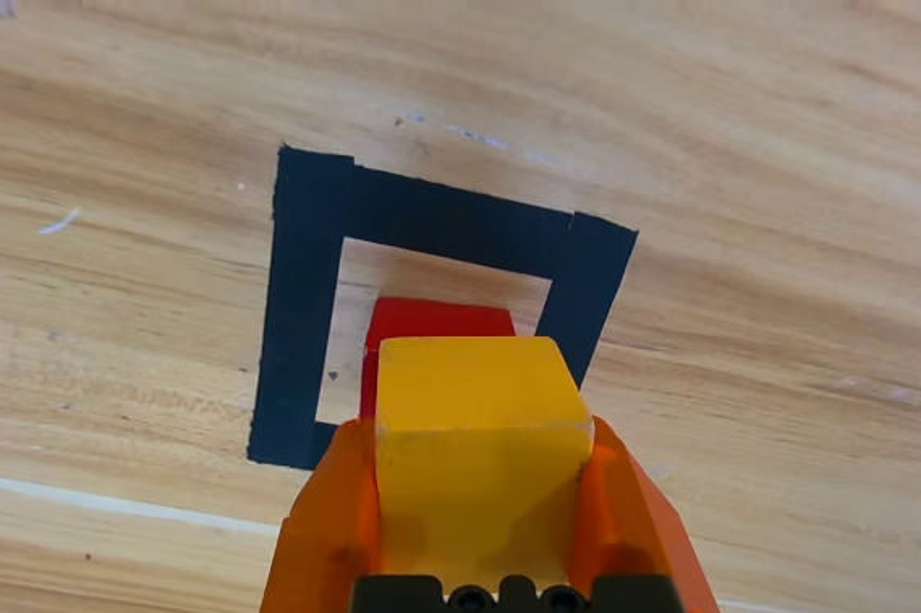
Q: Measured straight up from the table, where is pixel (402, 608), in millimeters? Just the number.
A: 127
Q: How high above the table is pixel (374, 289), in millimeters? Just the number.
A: 0
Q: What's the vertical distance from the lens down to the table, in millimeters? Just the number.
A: 182
